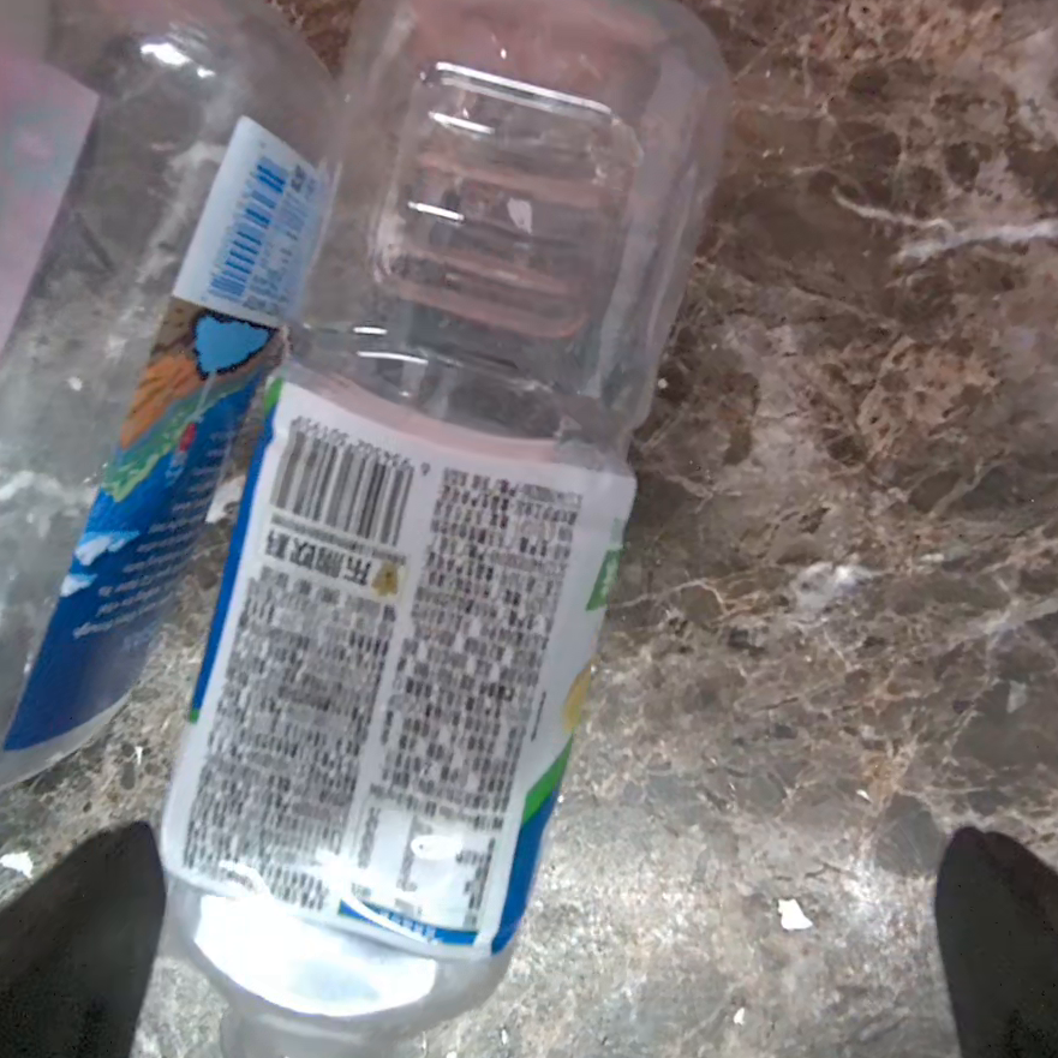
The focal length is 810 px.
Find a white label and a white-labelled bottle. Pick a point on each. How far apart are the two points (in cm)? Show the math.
White label: pixel (412, 605), depth: about 11.9 cm
White-labelled bottle: pixel (388, 700), depth: about 11.9 cm
Gap across the image: about 1.3 cm
Depth gap = 11.9 - 11.9 = 0.0 cm
Total distance = sqrt(gap across the image^2 + depth gap^2) = sqrt(1.3^2 + 0.0^2) = 1.3 cm
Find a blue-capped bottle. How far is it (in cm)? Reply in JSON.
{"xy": [52, 300], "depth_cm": 12.5}
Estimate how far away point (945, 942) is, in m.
0.089
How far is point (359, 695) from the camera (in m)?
0.119
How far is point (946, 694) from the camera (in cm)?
17.7
